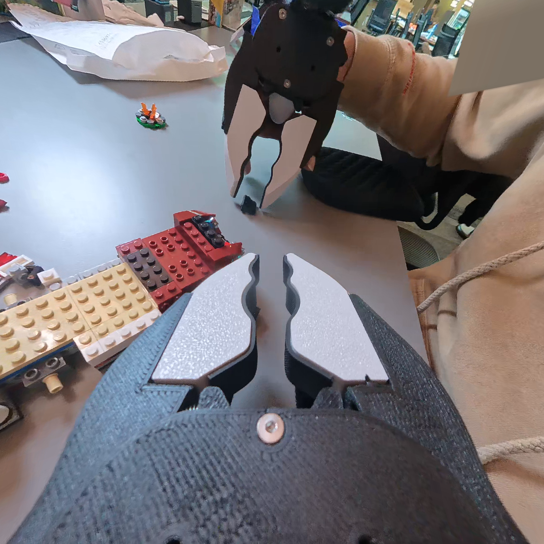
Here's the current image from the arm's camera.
Q1. Which is further into the scene, the grey table at pixel (73,153) or the big white paper bag at pixel (123,50)? Use a full sentence.
A1. Depth comparison of the grey table at pixel (73,153) and the big white paper bag at pixel (123,50): the farther is the big white paper bag.

Q2. Which is further into the scene, point (66,328) or point (321,98)? Use a full sentence.
A2. Depth comparison of point (66,328) and point (321,98): the farther is point (321,98).

Q3. Which is further into the scene, point (195,162) or point (99,514)? Use a full sentence.
A3. Depth comparison of point (195,162) and point (99,514): the farther is point (195,162).

Q4. Which is further into the scene, point (155,344) or point (145,289)? Use a full sentence.
A4. Depth comparison of point (155,344) and point (145,289): the farther is point (145,289).

Q5. Give the depth of point (517,413) relative to the camera. Tell me briefly.
A5. The distance from the camera to point (517,413) is 0.135 m.

